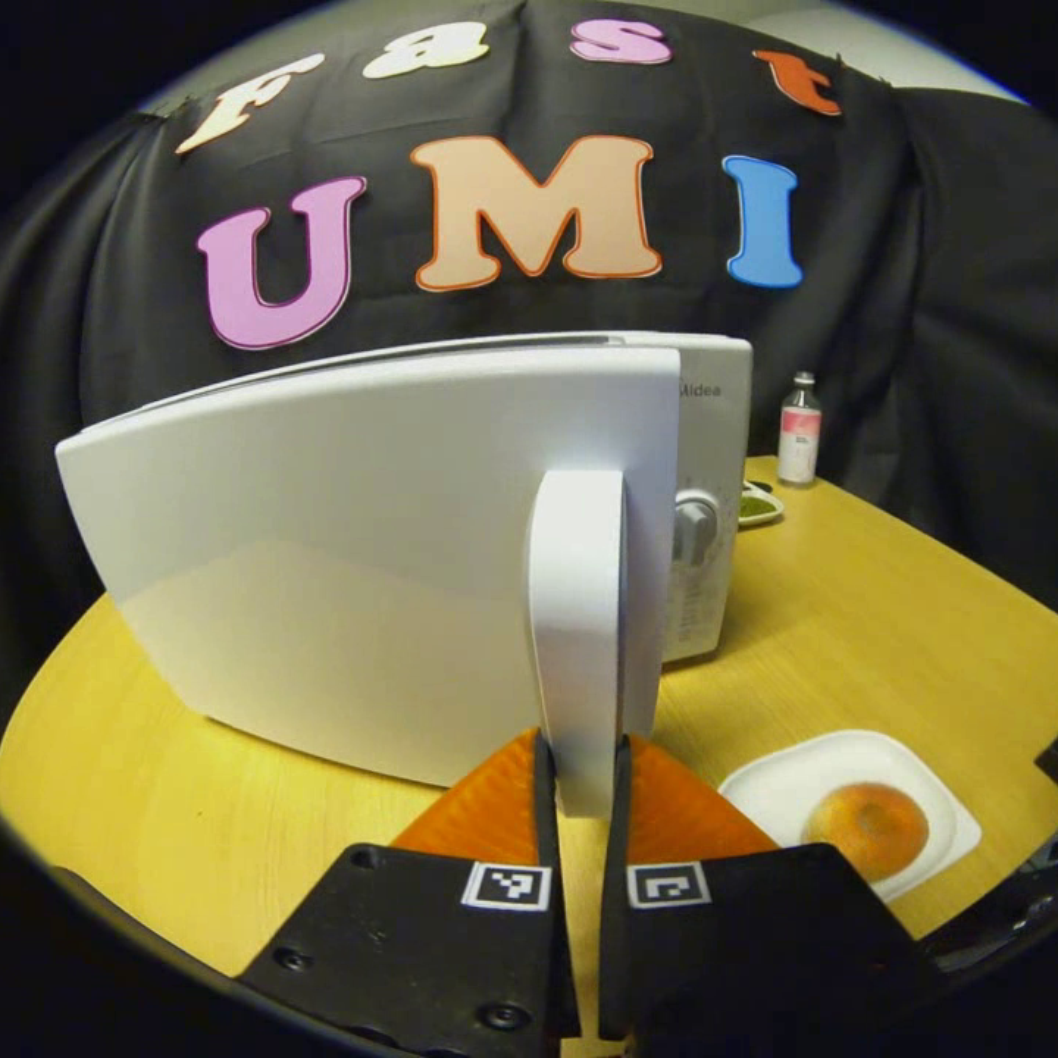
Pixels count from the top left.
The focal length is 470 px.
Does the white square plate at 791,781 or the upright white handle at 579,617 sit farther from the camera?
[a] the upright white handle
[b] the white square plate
b
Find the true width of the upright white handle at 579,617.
1.9 centimeters.
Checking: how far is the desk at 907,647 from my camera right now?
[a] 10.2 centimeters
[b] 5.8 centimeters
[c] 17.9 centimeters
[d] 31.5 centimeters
d
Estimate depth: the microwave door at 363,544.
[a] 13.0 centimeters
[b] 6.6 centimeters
a
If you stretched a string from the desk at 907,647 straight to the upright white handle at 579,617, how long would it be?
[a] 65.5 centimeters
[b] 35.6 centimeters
b
